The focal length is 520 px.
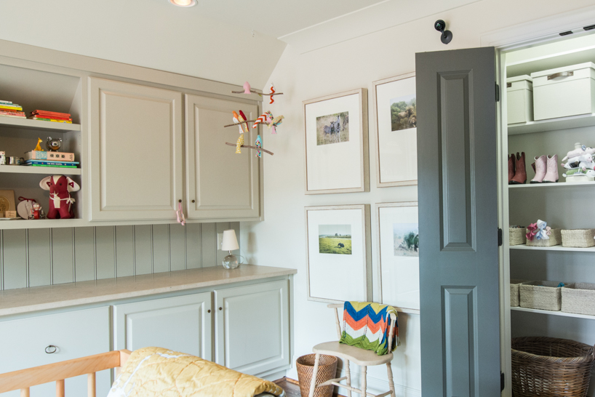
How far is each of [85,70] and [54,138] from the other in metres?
0.49

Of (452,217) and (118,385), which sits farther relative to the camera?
(452,217)

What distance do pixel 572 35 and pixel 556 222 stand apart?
4.70 feet

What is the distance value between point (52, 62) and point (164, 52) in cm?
64

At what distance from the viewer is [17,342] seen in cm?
256

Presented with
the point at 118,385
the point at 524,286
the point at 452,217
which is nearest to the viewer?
the point at 118,385

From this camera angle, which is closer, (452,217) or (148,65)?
(452,217)

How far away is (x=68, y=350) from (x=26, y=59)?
1520 mm

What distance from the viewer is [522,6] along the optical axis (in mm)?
2505

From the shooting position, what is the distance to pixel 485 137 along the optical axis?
2508mm

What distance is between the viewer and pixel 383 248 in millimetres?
3103

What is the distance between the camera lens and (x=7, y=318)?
2544mm

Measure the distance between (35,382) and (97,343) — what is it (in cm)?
133

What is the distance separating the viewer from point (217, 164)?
3673 mm

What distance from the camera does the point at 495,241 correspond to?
247 cm

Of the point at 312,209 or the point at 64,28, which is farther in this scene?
the point at 312,209

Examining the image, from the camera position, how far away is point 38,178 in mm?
3283

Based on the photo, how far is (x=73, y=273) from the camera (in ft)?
11.0

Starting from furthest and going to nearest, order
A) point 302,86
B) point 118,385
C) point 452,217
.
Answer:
point 302,86
point 452,217
point 118,385

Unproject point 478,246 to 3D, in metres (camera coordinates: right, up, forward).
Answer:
(0.91, -0.24, 2.51)

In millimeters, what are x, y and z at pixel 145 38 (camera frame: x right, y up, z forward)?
(-883, 938, 3201)

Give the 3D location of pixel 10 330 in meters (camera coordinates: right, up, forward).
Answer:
(-1.32, -0.62, 2.55)

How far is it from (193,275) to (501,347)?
6.52ft
